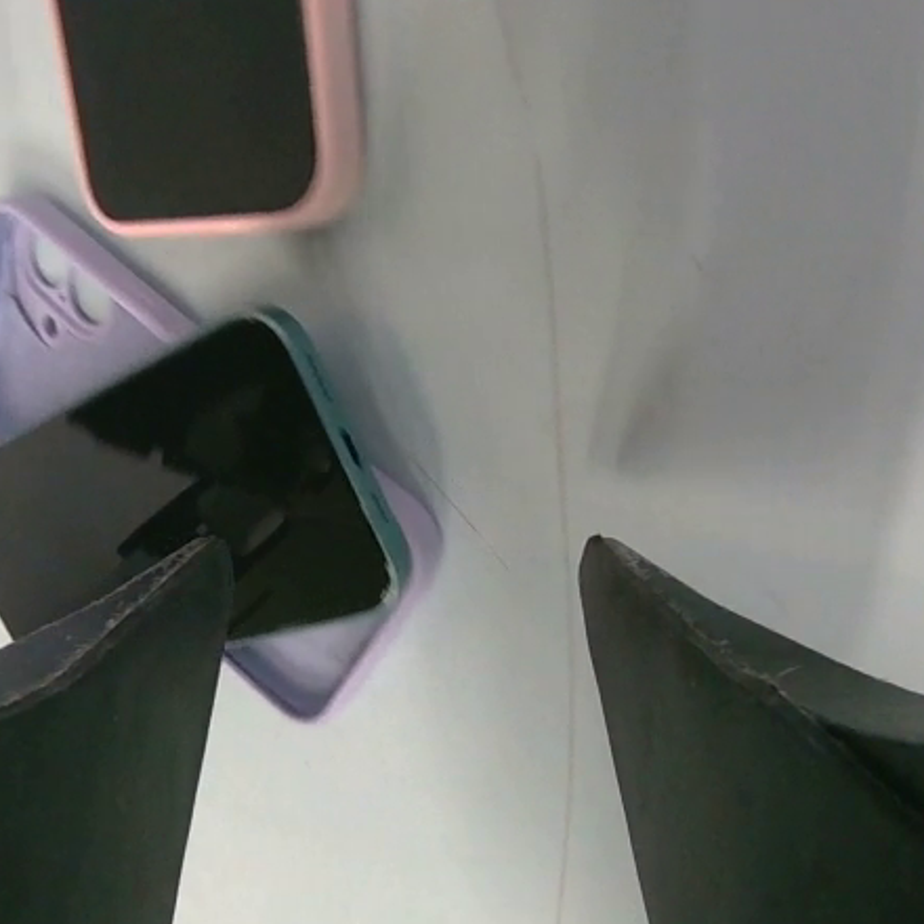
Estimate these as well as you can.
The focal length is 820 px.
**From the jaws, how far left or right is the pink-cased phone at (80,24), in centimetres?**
7.1 centimetres left or so.

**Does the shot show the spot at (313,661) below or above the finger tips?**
The spot at (313,661) appears below the finger tips in the shot.

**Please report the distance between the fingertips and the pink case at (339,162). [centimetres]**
Estimated at 7.6 centimetres.

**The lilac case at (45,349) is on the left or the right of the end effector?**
Easy: left.

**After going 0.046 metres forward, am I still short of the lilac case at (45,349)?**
Yep

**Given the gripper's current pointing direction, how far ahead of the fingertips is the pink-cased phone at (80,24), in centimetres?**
About 10.4 centimetres, forward only.

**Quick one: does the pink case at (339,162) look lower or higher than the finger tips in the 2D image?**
The pink case at (339,162) is higher in the 2D image.

